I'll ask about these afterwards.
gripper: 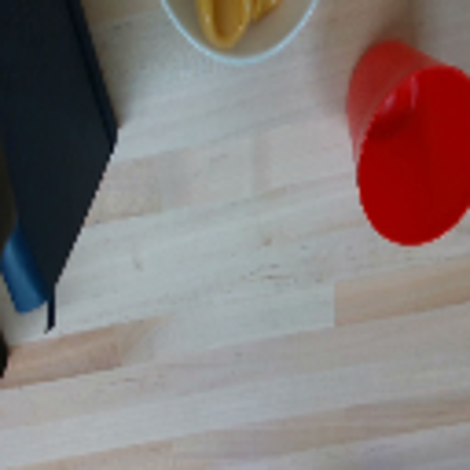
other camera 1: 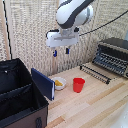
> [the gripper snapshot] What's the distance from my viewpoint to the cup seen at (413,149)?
31.7 centimeters
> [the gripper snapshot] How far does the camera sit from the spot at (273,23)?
27.4 centimeters
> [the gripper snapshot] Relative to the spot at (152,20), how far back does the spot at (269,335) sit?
10.1 centimeters
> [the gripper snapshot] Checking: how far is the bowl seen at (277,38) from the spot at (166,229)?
15.3 centimeters
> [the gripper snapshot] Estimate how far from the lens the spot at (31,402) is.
43.5 centimeters
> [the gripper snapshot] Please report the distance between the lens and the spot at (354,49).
31.4 centimeters
